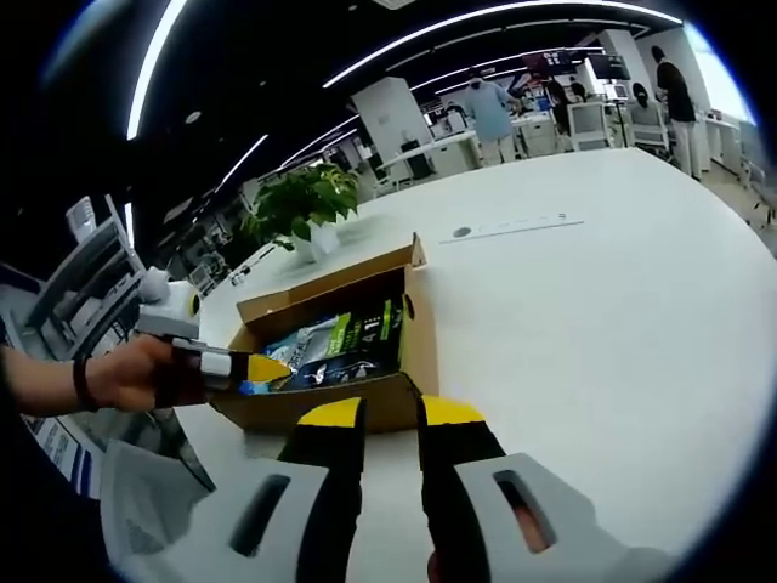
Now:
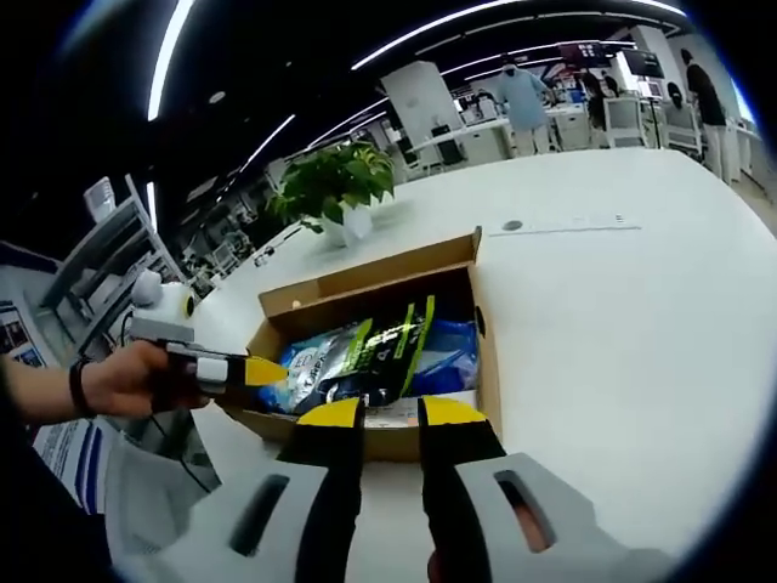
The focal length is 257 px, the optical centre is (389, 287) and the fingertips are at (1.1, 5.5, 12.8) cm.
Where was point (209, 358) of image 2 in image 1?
[213, 353]
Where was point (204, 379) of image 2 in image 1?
[208, 373]
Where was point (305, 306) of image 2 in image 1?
[277, 311]
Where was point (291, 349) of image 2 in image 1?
[267, 349]
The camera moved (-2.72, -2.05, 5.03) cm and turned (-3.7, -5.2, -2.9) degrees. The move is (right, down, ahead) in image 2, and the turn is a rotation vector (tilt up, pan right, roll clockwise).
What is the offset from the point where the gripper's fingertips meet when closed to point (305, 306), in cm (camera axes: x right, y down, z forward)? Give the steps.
Match in image 1: (277, 311)
Lens distortion: small
Corrected for the turn = (277, 311) rotated by (3.7, 5.2, 2.9) degrees = (303, 289)
Parallax in y = 289 - 306 = -17 px
Pixels from centre = 289 - 287 = 2 px
Depth = (focal length * move down - pixels from centre * move ahead) / parallax = (257 * (-2.05) - 2 * 5.03) / (-17) = (-526.85 - 10.06) / (-17) = -536.91 / (-17) = 31.6 cm
Right of the camera: about -10.8 cm
Down from the camera: about 2.5 cm
From the fingertips = (right, down, depth) - fingertips = (-10.8, 2.5, 31.6) - (1.1, 5.5, 12.8) = (-11.9, -3.0, 18.8) cm
Between the fingers? no
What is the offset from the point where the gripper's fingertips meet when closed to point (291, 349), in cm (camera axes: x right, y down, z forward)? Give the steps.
Match in image 1: (267, 349)
Lens distortion: too large to triangulate
Depth by eye: about 34.5 cm
Right of the camera: about -14.1 cm
Down from the camera: about 8.9 cm
From the fingertips = (right, down, depth) - fingertips = (-14.1, 8.9, 34.5) - (1.1, 5.5, 12.8) = (-15.2, 3.4, 21.7) cm
Between the fingers? no
